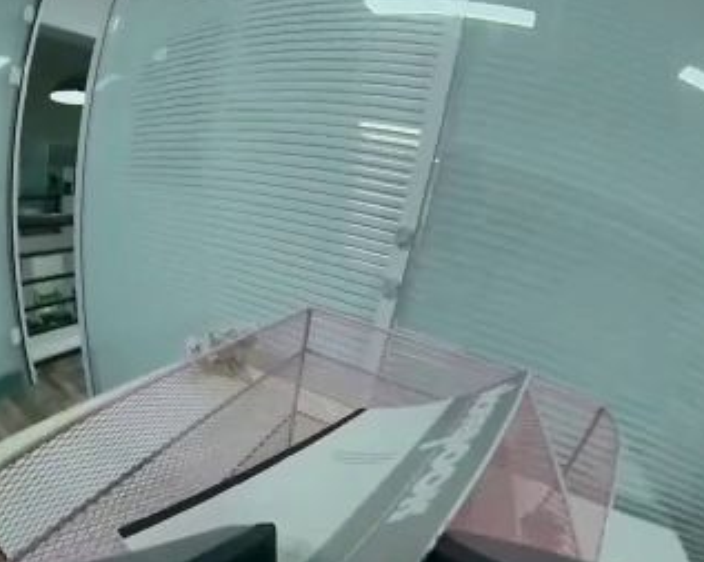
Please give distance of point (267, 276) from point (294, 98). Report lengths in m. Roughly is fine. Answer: 0.37 meters
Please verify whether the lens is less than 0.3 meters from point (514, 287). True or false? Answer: False
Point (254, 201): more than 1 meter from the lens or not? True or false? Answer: False
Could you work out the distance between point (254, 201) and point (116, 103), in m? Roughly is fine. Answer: 0.64 meters
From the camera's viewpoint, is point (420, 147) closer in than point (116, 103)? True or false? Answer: True
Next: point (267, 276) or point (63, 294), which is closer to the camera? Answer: Point (267, 276)
